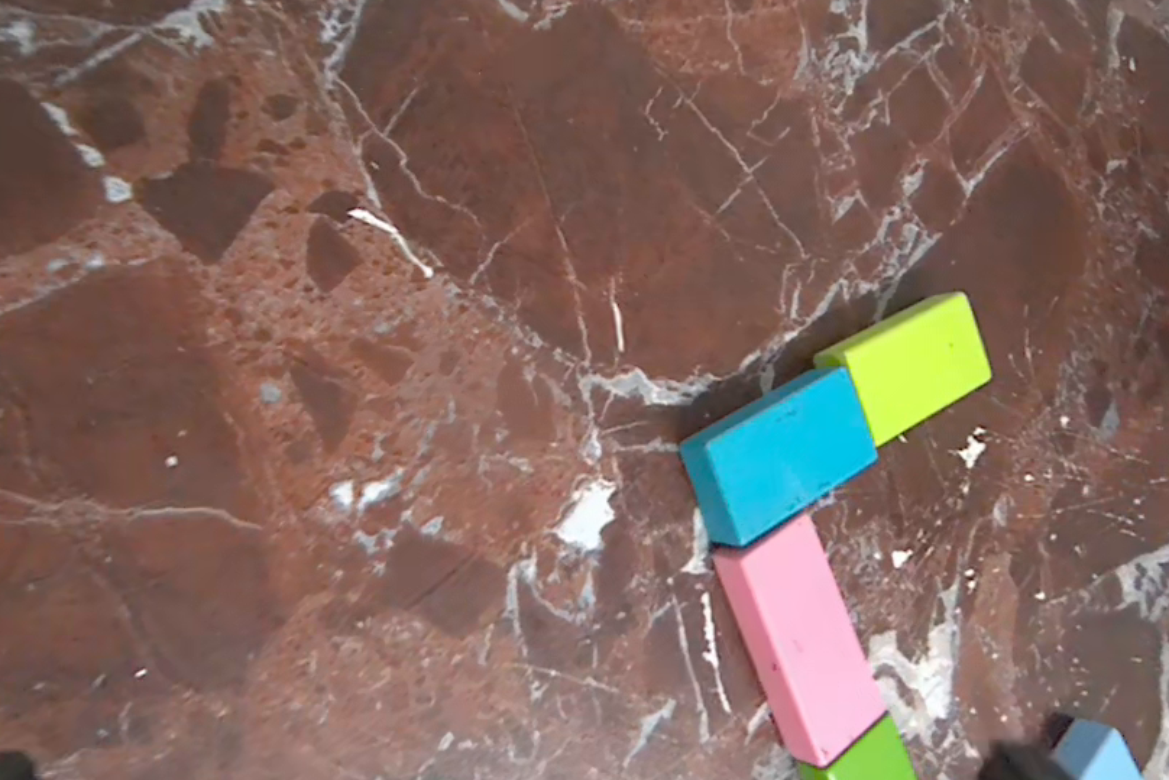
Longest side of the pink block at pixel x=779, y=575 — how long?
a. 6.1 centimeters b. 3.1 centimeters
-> a
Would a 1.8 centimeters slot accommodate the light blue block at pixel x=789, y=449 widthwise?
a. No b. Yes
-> a
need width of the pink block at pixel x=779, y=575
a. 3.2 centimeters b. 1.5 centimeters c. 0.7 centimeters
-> a
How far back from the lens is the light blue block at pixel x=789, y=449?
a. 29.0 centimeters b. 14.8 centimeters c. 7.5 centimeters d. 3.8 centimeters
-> a
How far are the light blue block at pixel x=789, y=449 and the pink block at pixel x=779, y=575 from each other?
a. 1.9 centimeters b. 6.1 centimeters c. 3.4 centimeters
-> c
